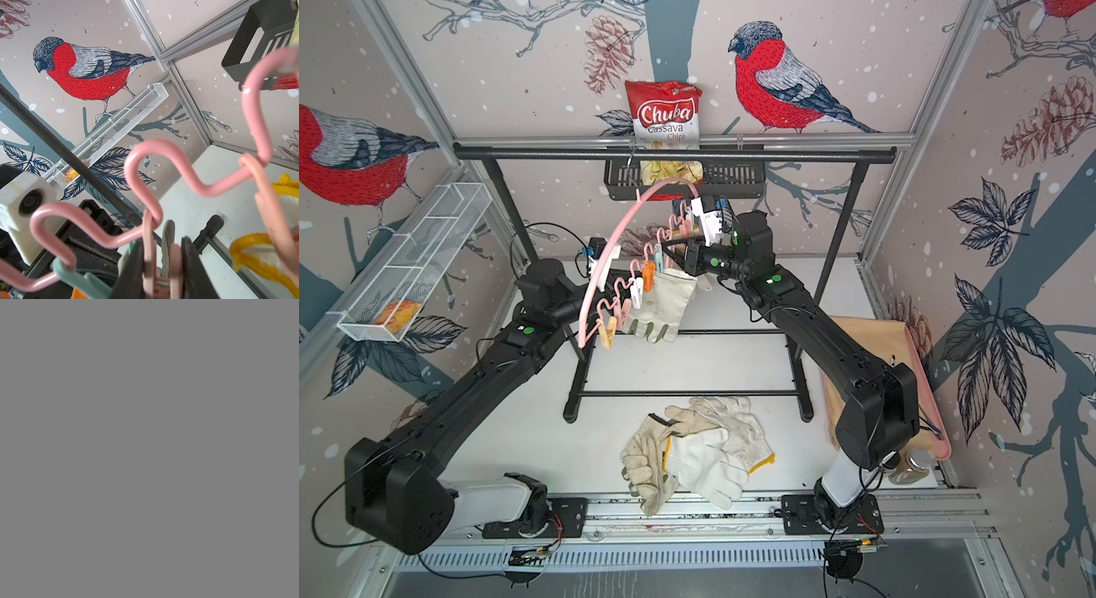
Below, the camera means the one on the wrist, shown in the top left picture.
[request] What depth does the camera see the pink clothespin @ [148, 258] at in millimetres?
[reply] About 74 millimetres
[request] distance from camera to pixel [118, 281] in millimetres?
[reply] About 68 millimetres
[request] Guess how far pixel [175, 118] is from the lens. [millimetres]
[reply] About 749 millimetres
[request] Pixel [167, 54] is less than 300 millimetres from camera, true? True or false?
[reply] False
